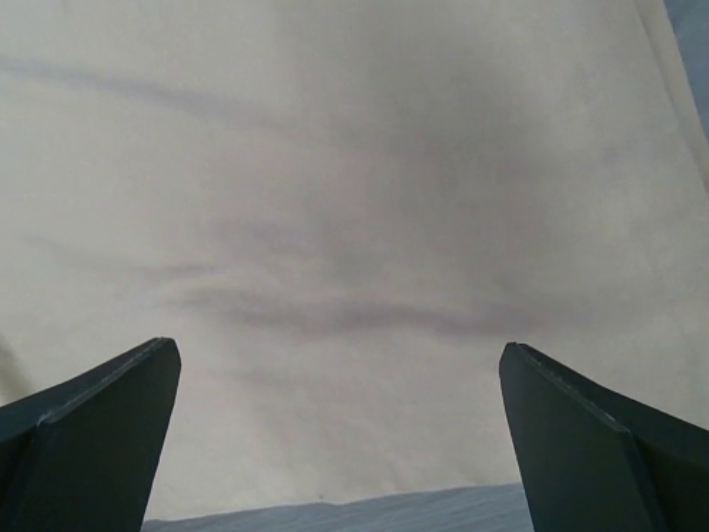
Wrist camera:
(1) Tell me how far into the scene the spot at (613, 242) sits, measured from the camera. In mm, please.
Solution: 205 mm
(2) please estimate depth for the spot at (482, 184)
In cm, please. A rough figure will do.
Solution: 22 cm
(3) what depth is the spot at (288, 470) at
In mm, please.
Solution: 282 mm
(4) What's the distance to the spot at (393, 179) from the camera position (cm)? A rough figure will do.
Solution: 23 cm
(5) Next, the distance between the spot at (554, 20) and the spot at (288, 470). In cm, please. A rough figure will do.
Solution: 23 cm
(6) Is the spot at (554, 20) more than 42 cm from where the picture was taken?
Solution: No
